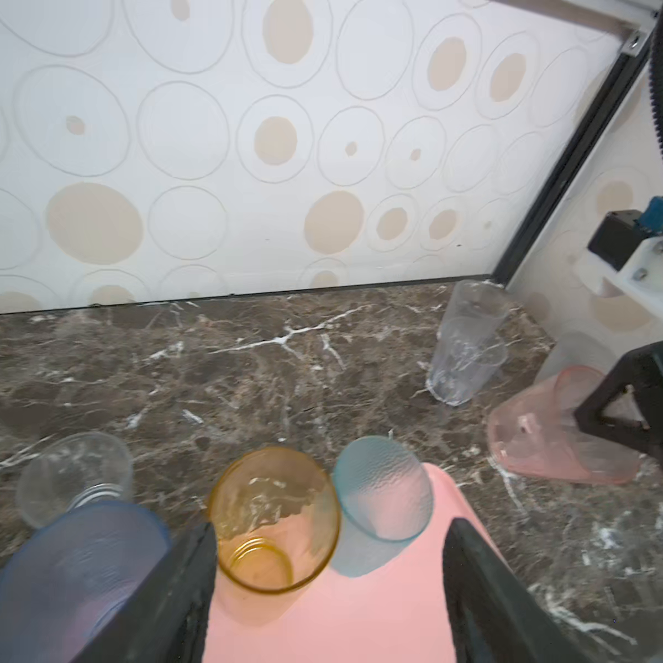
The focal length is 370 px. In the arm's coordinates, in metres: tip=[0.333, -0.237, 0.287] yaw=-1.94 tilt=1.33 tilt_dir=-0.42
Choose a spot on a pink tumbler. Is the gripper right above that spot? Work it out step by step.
Pink tumbler: at (542, 442)
Where the gripper would land: below the picture
Error right in the picture ~ 0.195 m
Error up in the picture ~ 0.125 m
Picture right, in the arm's axes = (cos(yaw), sin(yaw)) = (cos(-1.94), sin(-1.94)) = (-0.361, -0.933)
Picture up, in the arm's axes = (-sin(yaw), cos(yaw)) = (0.933, -0.361)
Move = error right * picture right + error up * picture up = 0.195 * (-0.361, -0.933) + 0.125 * (0.933, -0.361) = (0.046, -0.227) m
Goal = tip + move = (0.333, -0.237) + (0.046, -0.227) = (0.379, -0.464) m
Length of the move = sqrt(0.046**2 + (-0.227)**2) = 0.232 m
Lined up (within 0.02 m)? 0.232 >= 0.02, so no
